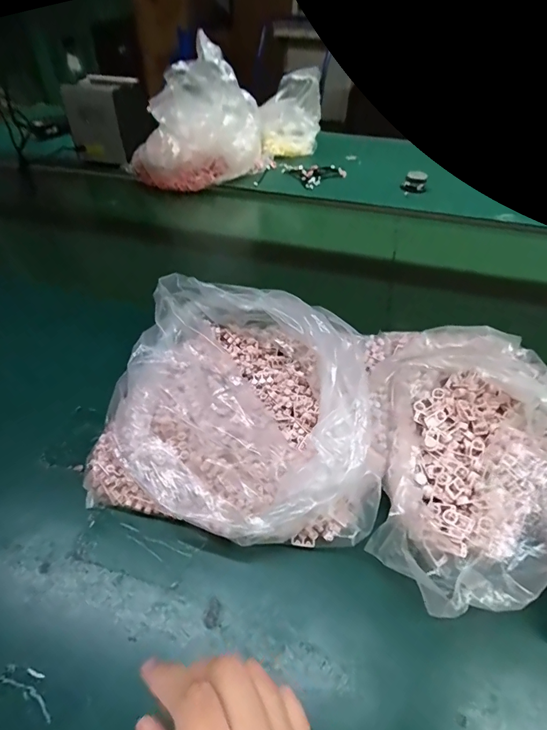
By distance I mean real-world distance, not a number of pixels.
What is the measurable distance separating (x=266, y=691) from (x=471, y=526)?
0.214m

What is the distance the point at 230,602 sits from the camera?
313mm

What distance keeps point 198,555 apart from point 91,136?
891 millimetres

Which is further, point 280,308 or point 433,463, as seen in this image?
point 280,308

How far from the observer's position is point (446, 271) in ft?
1.966

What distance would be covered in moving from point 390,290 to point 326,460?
1.304ft

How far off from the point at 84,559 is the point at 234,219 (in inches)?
28.07

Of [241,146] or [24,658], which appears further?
[241,146]

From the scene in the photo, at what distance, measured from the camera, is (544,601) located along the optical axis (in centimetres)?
31.0

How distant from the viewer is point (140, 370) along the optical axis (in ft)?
1.239

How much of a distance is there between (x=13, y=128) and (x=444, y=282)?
83.4 cm

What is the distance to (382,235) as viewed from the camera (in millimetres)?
757

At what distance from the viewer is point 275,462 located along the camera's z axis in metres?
0.314

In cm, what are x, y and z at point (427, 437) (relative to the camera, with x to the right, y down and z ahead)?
(14.8, 6.9, 37.9)

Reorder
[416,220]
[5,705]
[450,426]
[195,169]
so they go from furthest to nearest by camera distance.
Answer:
[195,169] → [416,220] → [450,426] → [5,705]

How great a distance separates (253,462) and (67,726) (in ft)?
0.698

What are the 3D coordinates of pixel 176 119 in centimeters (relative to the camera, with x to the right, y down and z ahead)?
(-18.5, -46.4, 75.2)

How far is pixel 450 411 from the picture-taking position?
1.302 ft

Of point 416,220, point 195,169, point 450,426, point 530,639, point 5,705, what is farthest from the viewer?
point 195,169

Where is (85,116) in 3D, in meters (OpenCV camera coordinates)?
(-0.378, -0.498, 0.797)

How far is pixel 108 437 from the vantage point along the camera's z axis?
0.357 metres

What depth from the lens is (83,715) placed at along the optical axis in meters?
0.266

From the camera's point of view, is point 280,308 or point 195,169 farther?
point 195,169
